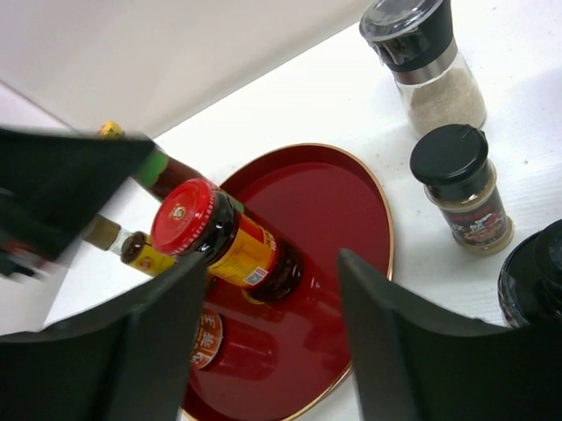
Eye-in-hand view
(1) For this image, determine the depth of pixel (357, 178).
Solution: 14.0 in.
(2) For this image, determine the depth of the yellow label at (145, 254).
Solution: 13.8 in.
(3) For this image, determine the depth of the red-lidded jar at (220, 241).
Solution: 10.4 in.
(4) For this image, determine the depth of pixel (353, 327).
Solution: 4.3 in.
